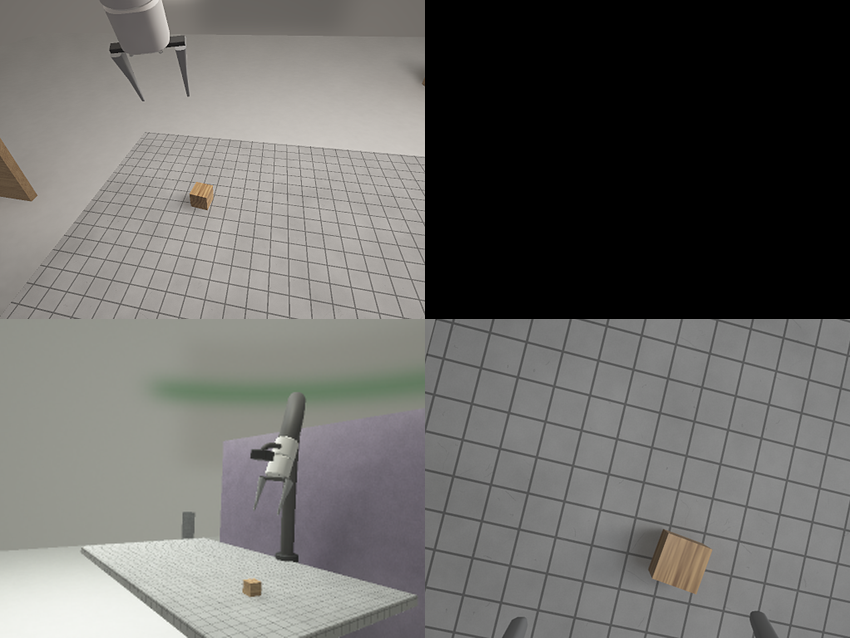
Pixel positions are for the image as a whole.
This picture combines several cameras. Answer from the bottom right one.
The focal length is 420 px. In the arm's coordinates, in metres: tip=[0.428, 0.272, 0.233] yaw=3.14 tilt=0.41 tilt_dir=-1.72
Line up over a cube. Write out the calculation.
Cube: at (679, 562)
Where the gripper would land: (622, 536)
Error right in the image ~ 0.040 m
Error up in the image ~ -0.015 m
Image right, in the arm's axes = (cos(yaw), sin(yaw)) = (cos(3.14), sin(3.14)) = (-1.000, 0.002)
Image up, in the arm's axes = (-sin(yaw), cos(yaw)) = (-0.002, -1.000)
Move = error right * image right + error up * image up = 0.040 * (-1.000, 0.002) + (-0.015) * (-0.002, -1.000) = (-0.040, 0.015) m
Goal = tip + move = (0.428, 0.272) + (-0.040, 0.015) = (0.388, 0.287) m
Distance to move = sqrt((-0.040)**2 + 0.015**2) = 0.043 m
Lined up already (within 0.02 m)? 0.043 >= 0.02, so no
